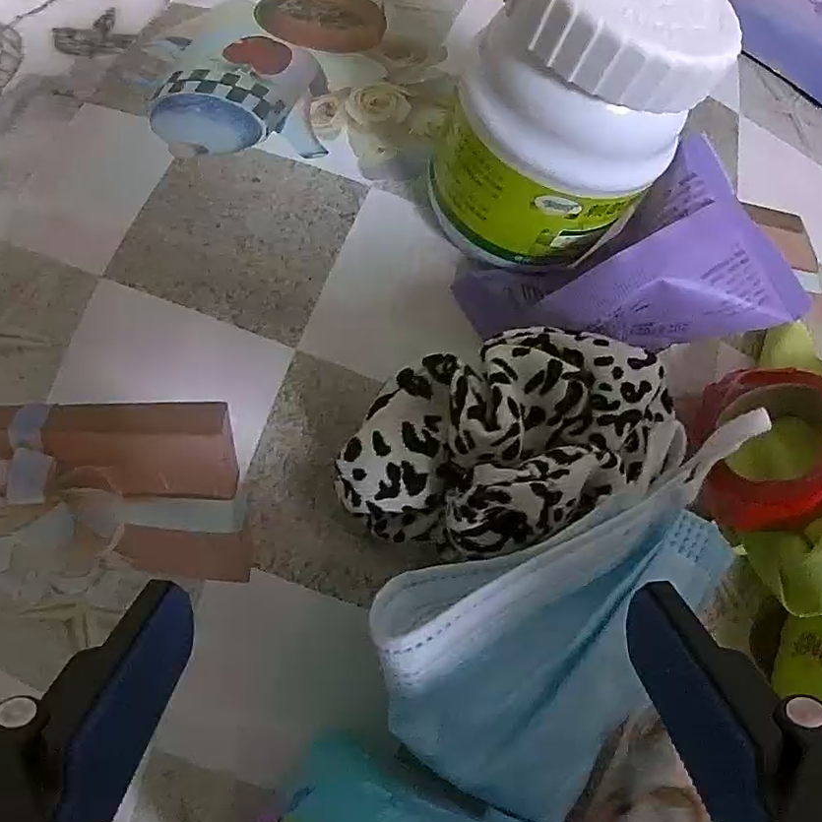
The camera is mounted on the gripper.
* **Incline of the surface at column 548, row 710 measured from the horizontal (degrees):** 2
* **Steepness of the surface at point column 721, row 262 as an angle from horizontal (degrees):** 12
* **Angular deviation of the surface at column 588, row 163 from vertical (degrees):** 14
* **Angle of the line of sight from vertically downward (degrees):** 15
